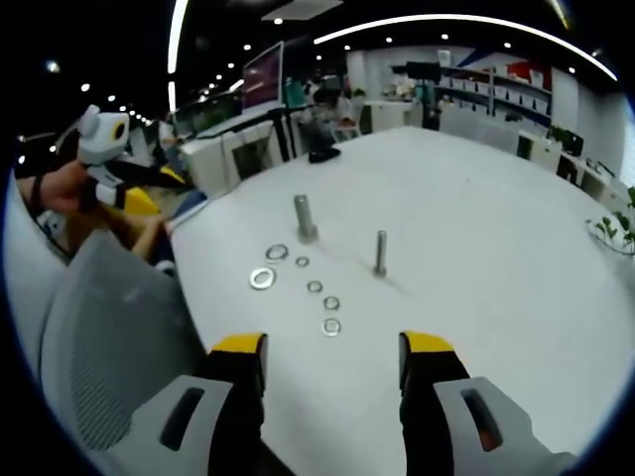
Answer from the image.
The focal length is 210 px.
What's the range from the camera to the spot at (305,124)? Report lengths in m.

Approximately 1.890 m

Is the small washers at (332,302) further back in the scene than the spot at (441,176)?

No

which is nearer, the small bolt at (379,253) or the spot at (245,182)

The small bolt at (379,253)

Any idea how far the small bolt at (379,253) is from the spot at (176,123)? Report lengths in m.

Approximately 5.195 m

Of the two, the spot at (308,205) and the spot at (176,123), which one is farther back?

The spot at (176,123)

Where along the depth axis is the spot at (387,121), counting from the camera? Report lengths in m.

Approximately 2.339 m

